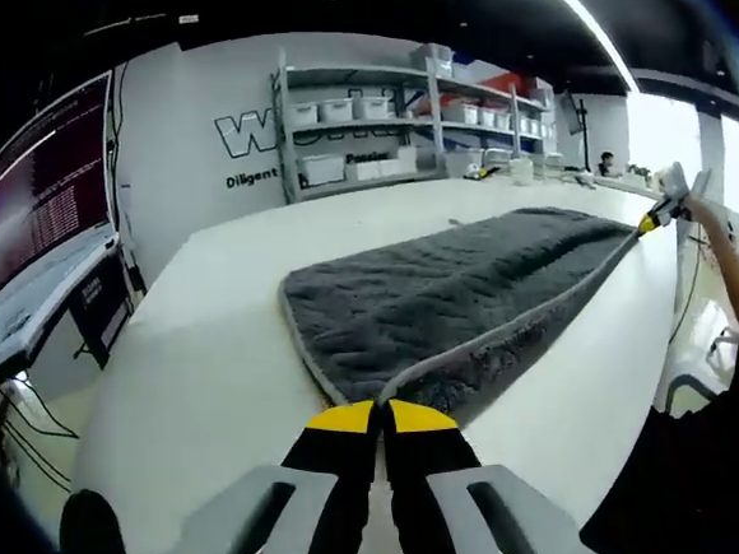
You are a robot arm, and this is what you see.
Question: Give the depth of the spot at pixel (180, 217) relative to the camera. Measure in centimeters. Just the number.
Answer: 204.0

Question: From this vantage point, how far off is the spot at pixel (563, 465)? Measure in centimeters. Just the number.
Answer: 9.1

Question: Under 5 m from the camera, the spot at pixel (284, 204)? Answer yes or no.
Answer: Yes

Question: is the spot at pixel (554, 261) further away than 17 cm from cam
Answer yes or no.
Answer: Yes

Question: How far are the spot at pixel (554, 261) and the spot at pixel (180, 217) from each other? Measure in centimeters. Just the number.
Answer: 272.5

